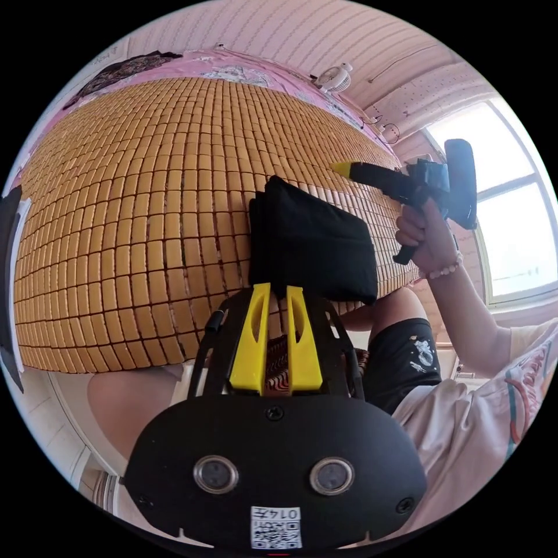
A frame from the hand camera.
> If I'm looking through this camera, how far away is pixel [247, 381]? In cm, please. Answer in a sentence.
The distance between the lens and pixel [247, 381] is 6 cm.
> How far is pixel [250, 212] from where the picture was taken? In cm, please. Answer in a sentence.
Pixel [250, 212] is at a depth of 22 cm.
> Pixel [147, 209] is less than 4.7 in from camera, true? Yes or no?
No
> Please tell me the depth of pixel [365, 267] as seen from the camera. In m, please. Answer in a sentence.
From where the picture was taken, pixel [365, 267] is about 0.28 m away.
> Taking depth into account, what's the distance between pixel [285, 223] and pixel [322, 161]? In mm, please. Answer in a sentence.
The distance from pixel [285, 223] to pixel [322, 161] is 292 mm.
